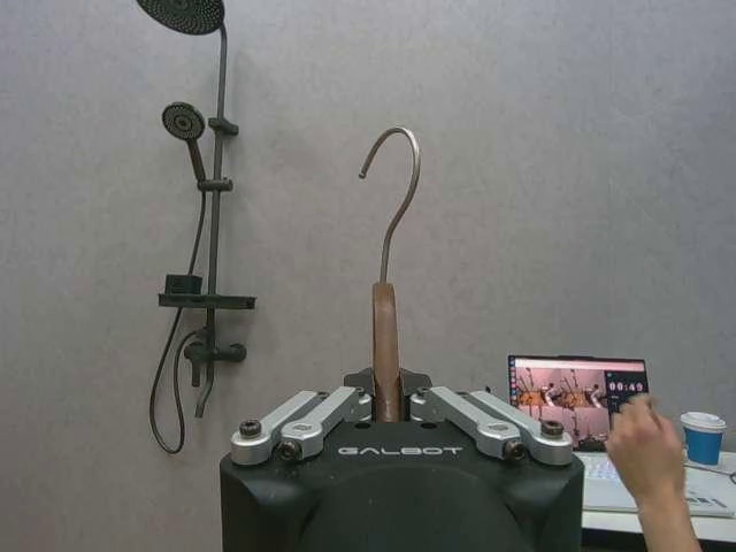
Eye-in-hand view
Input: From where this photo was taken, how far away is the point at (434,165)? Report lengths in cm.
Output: 123.4 cm.
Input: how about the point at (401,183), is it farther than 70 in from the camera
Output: No.
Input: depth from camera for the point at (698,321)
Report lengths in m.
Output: 1.128 m.
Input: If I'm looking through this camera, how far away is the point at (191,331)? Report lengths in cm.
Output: 128.3 cm.
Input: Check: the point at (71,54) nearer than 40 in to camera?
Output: No.
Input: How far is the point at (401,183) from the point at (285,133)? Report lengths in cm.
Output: 41.6 cm.
